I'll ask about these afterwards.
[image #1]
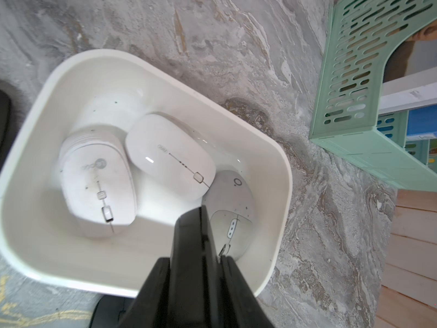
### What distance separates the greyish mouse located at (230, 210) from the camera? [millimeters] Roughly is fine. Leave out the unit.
219

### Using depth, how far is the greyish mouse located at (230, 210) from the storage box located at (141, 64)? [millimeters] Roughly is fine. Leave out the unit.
167

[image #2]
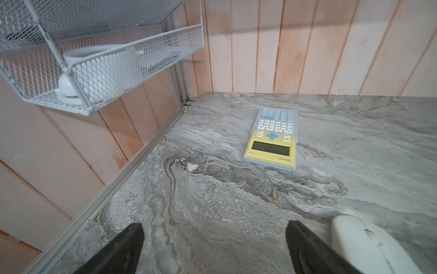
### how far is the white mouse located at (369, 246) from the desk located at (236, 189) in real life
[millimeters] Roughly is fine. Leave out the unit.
139

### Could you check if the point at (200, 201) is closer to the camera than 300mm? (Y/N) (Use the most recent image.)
Y.

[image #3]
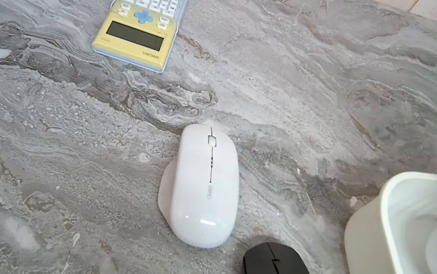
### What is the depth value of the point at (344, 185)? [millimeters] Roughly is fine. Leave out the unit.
317

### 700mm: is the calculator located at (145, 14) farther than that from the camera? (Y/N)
N.

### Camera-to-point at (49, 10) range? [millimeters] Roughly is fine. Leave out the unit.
326

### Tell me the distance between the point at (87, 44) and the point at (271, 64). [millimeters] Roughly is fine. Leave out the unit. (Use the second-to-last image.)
396

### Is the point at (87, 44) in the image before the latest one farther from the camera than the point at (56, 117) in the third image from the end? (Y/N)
Y.

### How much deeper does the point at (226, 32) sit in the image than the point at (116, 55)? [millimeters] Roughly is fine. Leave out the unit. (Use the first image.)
129

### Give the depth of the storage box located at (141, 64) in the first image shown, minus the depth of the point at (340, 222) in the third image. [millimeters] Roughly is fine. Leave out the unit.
-146

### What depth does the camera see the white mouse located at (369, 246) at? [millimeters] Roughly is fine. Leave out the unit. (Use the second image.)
136

